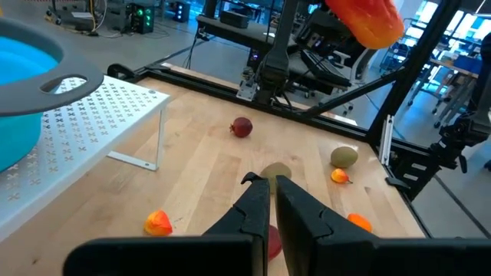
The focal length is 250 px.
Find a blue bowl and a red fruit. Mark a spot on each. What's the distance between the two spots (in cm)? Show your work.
Blue bowl: pixel (26, 61), depth ≈ 21.7 cm
Red fruit: pixel (241, 127), depth ≈ 58.2 cm
Difference across the image ≈ 18.5 cm
Depth difference = 58.2 - 21.7 = 36.5 cm
Distance = sqrt(difference across the image^2 + depth difference^2) = sqrt(18.5^2 + 36.5^2) = 40.9 cm
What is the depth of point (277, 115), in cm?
77.0
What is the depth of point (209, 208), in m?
0.385
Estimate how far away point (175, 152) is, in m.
0.480
